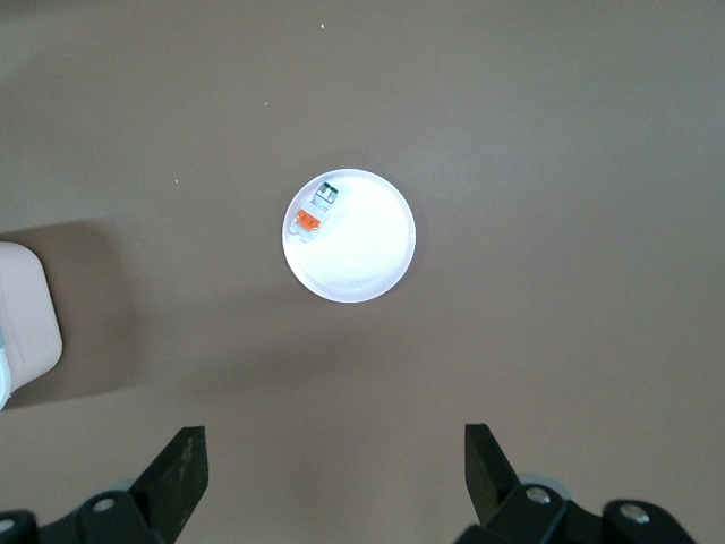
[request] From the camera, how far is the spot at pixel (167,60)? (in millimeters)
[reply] About 602 mm
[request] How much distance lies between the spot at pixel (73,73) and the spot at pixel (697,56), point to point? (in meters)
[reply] About 0.857 m
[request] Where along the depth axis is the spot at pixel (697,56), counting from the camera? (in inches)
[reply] About 23.1 in
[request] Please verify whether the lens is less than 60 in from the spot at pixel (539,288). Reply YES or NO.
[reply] YES
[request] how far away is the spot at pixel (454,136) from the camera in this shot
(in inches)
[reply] About 23.9 in
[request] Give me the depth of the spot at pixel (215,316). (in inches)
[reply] About 25.3 in
